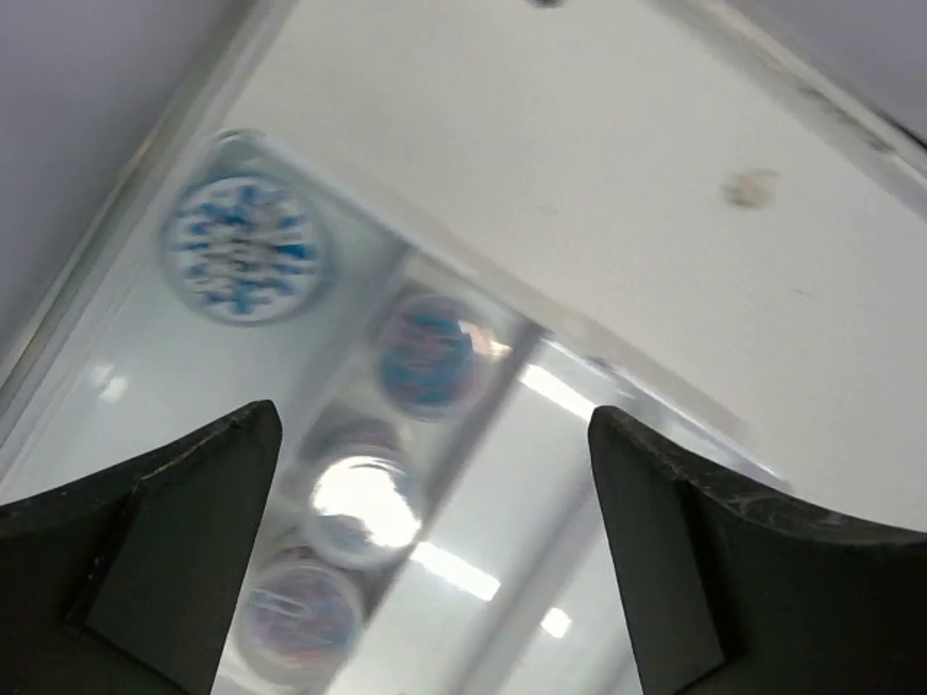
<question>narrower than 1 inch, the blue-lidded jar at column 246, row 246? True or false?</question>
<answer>false</answer>
